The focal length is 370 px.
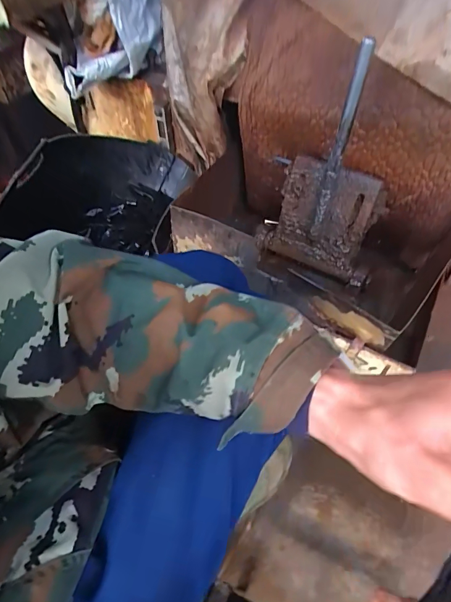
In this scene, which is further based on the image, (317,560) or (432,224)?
(317,560)

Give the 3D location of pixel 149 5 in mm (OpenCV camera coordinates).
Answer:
(-156, -606, 770)

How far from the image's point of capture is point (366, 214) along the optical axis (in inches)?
24.23

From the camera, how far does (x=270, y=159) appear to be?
752 millimetres

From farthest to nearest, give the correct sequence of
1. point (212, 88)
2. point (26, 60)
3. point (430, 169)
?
point (26, 60)
point (212, 88)
point (430, 169)

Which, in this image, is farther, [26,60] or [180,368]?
[26,60]

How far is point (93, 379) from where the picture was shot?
0.316 m

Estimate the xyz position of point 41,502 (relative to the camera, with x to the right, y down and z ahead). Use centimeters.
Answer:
(-12.8, 14.0, 26.0)

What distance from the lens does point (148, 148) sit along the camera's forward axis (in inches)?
34.86

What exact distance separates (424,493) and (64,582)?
0.197 meters

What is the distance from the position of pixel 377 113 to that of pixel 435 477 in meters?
0.580

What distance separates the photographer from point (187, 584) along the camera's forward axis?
0.308 metres

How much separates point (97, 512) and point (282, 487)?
1.058 m

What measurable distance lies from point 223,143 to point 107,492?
0.639 meters

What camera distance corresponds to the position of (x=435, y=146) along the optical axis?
560 mm

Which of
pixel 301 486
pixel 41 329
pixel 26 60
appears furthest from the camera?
pixel 301 486

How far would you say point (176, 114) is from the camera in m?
0.790

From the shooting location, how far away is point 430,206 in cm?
64.0

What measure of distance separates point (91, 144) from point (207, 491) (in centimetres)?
80.0

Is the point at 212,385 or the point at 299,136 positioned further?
the point at 299,136

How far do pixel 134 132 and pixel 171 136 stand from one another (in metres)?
0.144

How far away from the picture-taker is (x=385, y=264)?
0.727m

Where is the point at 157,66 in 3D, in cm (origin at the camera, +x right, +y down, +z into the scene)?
(-14.9, -51.5, 82.3)
